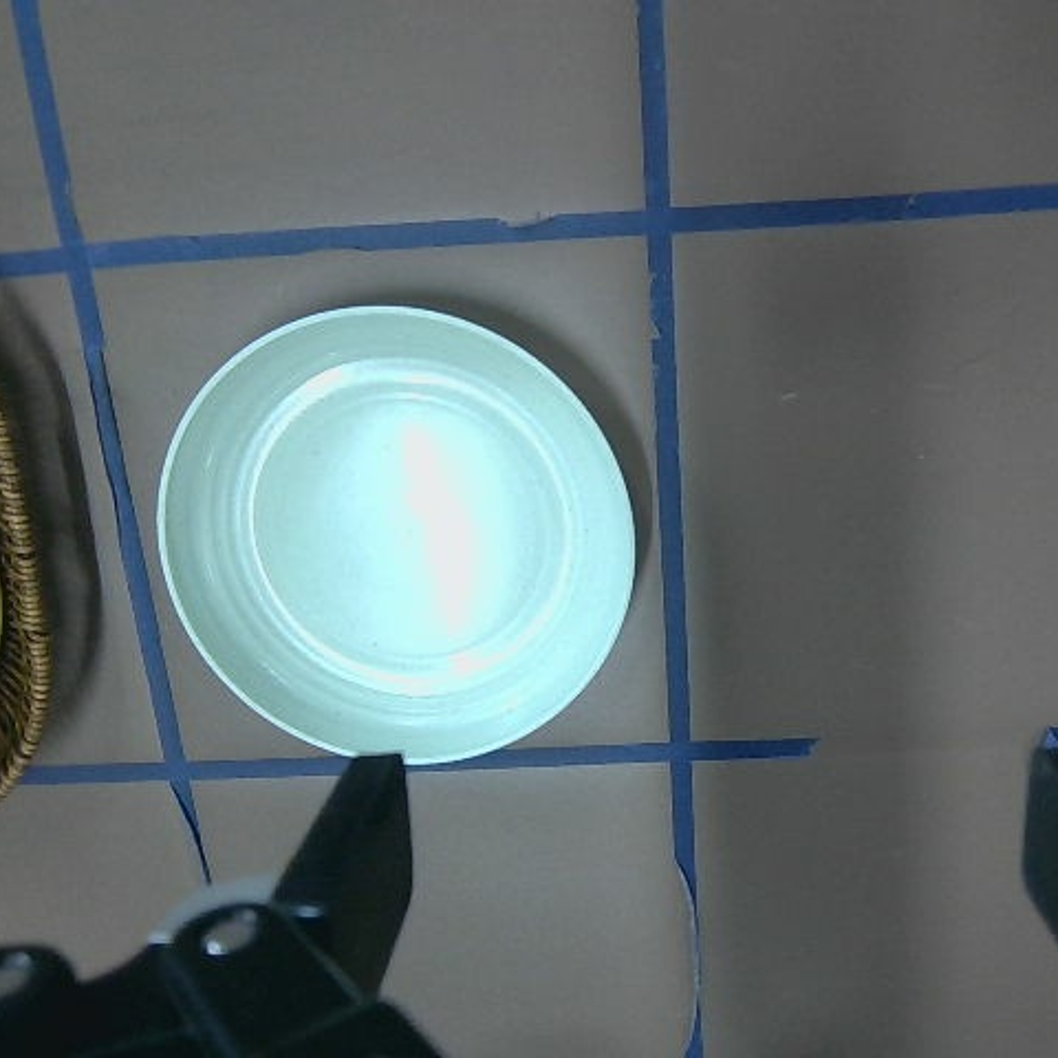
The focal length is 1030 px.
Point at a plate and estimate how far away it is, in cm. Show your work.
Location: (397, 536)
Edges: (157, 501), (635, 565)
Size in the image = √((635 - 157)² + (565 - 501)²) = 482 px
True size ≈ 19.8 cm
Distance from the camera = focal length · true size / size in the image = 1030 · 19.8 / 482 = 42.3 cm
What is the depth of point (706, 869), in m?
0.495
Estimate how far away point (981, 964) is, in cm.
50.7
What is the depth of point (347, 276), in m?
0.419
